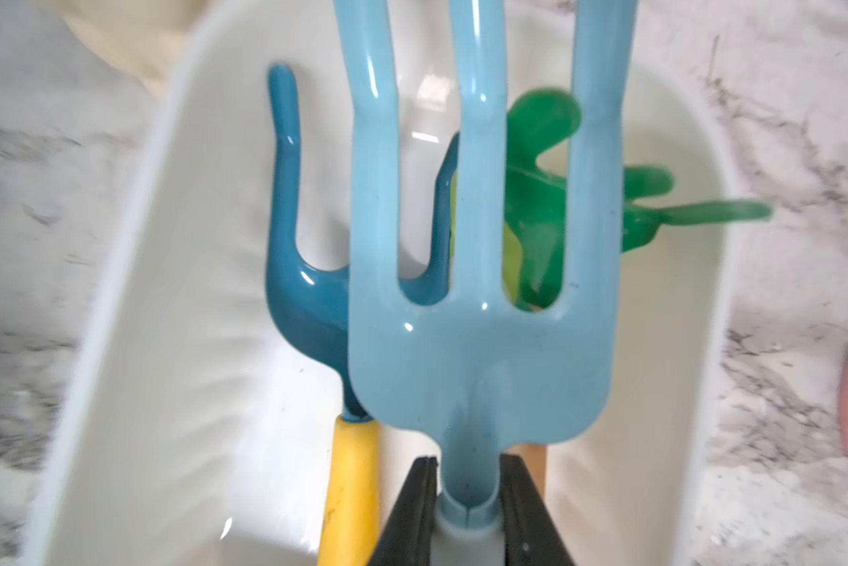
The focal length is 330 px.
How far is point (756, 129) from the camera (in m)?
0.174
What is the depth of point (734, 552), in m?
0.160
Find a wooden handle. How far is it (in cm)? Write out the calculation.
Position in the image: (350, 517)
Endpoints: (326, 501), (378, 508)
Size in the image = √((378 − 326)² + (508 − 501)²) = 52 px
Physical size ≈ 1.8 cm
Depth = focal length × physical size / size in the image = 330 × 1.8 / 52 = 11.4 cm
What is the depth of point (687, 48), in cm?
17.2
